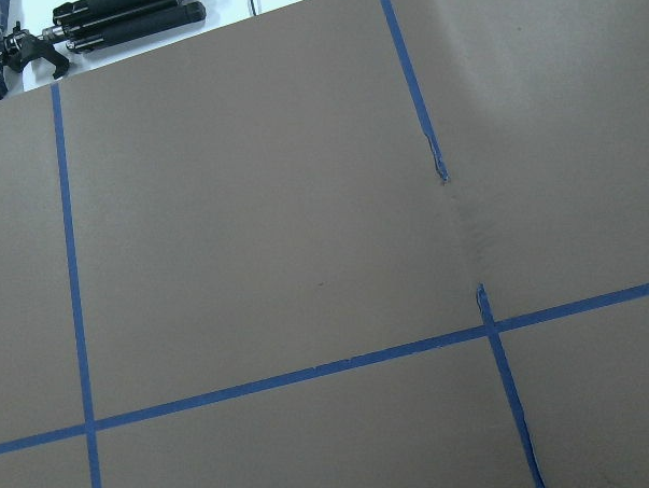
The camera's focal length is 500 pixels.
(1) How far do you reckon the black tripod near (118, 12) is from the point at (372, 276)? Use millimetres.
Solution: Looks like 523 mm.
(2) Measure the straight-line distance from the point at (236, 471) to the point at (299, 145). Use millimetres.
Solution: ~325 mm
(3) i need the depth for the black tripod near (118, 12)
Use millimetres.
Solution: That's 687 mm.
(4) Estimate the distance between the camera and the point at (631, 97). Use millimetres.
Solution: I'd estimate 481 mm.
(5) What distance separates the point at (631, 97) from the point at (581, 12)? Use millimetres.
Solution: They're about 104 mm apart.
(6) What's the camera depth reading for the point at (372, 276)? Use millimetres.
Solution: That's 485 mm.
